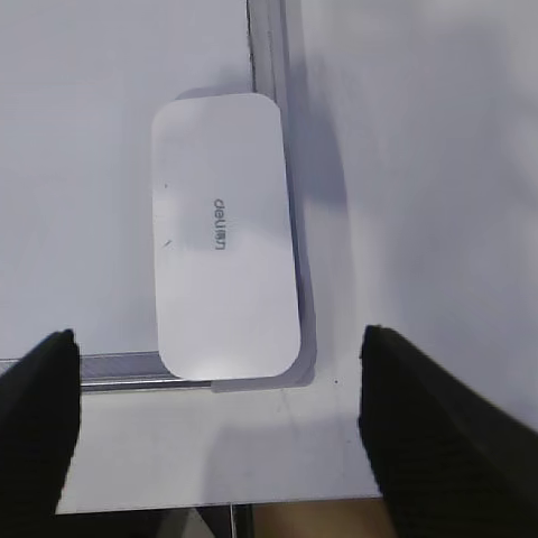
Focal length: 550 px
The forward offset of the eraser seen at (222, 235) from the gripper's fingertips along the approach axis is 12.1cm.
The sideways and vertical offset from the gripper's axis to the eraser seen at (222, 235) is 0.5cm to the right and 2.1cm down.
